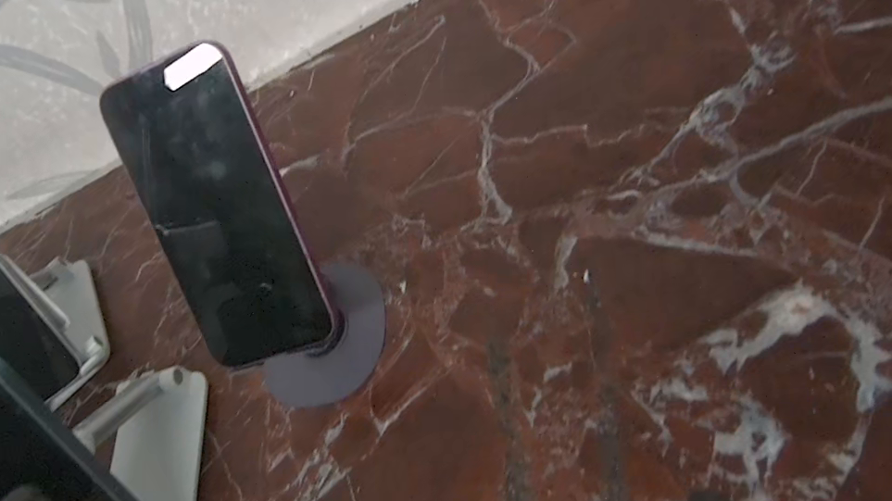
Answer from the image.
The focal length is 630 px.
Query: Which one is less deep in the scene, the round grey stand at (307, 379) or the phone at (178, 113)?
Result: the phone
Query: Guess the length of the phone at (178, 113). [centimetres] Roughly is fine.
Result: 15 centimetres
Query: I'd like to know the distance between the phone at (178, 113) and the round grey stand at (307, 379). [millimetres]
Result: 163 millimetres
